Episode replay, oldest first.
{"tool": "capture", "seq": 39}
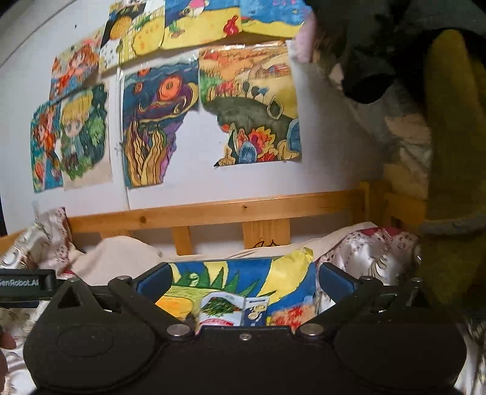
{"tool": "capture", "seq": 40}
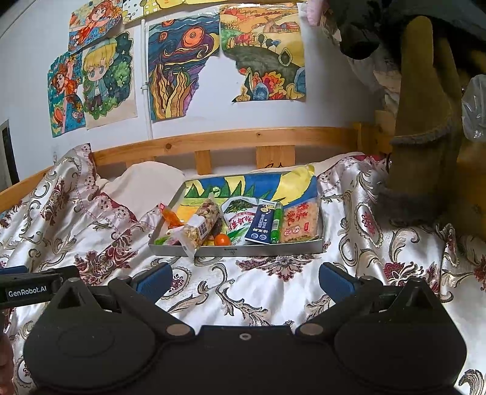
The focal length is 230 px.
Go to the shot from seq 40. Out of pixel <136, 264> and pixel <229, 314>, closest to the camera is pixel <229, 314>.
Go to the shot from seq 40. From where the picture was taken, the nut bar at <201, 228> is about 42 cm away.
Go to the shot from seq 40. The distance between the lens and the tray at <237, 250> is 41 cm.
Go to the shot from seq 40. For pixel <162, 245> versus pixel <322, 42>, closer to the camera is pixel <162, 245>.
